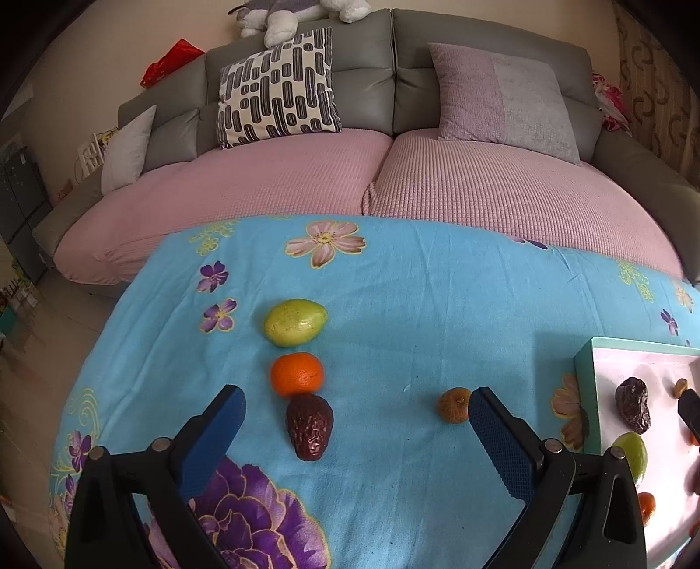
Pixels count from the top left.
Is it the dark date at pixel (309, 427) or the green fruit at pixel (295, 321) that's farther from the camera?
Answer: green fruit
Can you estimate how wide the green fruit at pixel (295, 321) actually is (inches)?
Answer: 2.0
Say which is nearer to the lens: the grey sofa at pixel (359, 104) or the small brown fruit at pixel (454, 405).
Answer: small brown fruit
